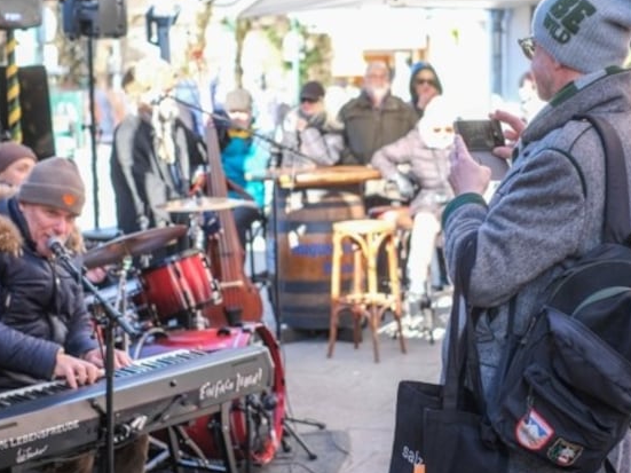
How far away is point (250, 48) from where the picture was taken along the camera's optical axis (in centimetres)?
2639

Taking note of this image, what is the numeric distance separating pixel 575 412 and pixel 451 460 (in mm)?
316

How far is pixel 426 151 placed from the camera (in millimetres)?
10447

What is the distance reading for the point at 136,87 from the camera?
384 inches

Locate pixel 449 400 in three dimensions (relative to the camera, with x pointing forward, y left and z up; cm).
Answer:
(311, -29, -35)

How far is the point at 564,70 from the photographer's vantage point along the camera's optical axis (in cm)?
317

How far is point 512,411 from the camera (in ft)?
9.67

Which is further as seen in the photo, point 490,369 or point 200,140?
point 200,140

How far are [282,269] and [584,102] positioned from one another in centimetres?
732

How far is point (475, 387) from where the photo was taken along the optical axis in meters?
3.12

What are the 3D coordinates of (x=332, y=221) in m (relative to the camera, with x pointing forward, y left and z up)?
(10.24, -0.12, 0.11)

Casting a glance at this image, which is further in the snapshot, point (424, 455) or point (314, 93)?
point (314, 93)

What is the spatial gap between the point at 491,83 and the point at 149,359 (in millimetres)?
13925

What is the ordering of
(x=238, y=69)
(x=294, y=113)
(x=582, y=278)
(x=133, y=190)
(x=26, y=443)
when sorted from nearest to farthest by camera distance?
(x=582, y=278) < (x=26, y=443) < (x=133, y=190) < (x=294, y=113) < (x=238, y=69)

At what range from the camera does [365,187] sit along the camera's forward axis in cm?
1099

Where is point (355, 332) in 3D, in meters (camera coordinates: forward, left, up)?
(10.19, -0.28, -0.68)

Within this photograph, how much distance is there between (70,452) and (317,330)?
6.25m

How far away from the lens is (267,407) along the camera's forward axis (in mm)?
6894

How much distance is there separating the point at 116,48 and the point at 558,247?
27.8 metres

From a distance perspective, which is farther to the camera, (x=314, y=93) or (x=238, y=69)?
(x=238, y=69)

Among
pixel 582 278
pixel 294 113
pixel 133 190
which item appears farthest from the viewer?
pixel 294 113

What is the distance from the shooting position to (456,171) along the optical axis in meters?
3.35

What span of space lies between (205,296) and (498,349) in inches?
164
